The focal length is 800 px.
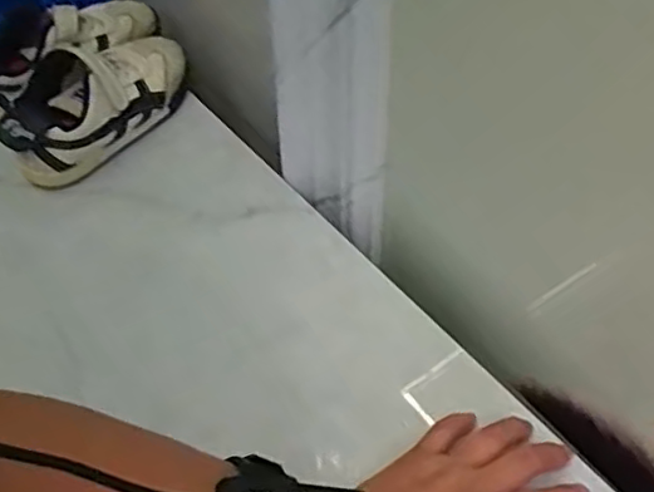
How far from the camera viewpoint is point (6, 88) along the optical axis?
2.114 ft

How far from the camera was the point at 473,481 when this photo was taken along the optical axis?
1.471 feet

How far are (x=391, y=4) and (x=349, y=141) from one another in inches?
4.86

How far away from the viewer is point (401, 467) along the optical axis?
1.532 ft

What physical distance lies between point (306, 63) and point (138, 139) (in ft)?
0.62

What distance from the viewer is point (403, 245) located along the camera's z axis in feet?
1.98

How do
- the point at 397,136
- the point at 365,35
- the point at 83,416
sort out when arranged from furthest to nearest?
the point at 397,136 > the point at 365,35 > the point at 83,416

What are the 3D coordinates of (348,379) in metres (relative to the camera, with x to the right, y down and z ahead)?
(0.015, 0.091, 0.545)

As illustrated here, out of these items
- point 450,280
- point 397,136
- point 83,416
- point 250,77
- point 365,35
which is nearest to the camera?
point 83,416

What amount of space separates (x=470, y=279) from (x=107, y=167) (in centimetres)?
30.5

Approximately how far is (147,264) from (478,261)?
254 mm

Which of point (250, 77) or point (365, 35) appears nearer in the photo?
point (365, 35)

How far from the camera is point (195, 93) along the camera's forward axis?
68.7 centimetres

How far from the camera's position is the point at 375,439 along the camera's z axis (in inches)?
20.69

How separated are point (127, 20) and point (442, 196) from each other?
1.085 ft

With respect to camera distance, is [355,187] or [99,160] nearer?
[355,187]

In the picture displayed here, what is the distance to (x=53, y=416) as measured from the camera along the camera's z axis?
371mm

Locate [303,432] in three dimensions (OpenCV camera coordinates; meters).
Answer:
(-0.016, 0.125, 0.534)

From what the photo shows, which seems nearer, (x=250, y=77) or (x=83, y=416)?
(x=83, y=416)

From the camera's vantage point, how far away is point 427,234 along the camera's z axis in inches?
23.20

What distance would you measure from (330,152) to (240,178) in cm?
8.5

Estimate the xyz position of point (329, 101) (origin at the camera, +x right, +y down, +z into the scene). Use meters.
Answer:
(0.002, -0.102, 0.559)

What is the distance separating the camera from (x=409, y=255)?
60.7 centimetres
